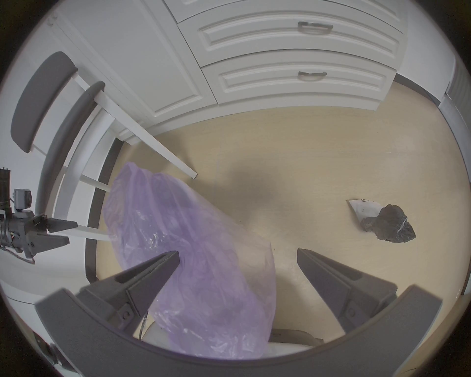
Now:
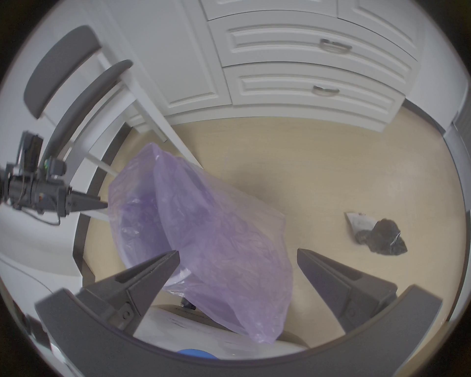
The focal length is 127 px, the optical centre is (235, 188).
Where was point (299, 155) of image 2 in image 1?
[293, 146]
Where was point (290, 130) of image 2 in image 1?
[281, 121]
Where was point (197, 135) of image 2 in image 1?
[187, 140]
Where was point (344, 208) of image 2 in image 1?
[346, 196]
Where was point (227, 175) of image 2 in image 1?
[221, 177]
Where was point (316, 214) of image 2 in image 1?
[317, 206]
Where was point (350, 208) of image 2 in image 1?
[352, 194]
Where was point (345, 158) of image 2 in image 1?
[341, 143]
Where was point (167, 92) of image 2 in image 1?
[150, 102]
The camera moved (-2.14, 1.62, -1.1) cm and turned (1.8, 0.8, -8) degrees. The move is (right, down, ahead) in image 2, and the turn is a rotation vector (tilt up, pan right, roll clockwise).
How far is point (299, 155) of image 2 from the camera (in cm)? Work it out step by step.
Match in image 1: (293, 146)
Lens distortion: too large to triangulate
Depth ≈ 45.2 cm
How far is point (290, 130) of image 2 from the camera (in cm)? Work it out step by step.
Match in image 1: (281, 121)
Lens distortion: too large to triangulate
Depth ≈ 50.8 cm
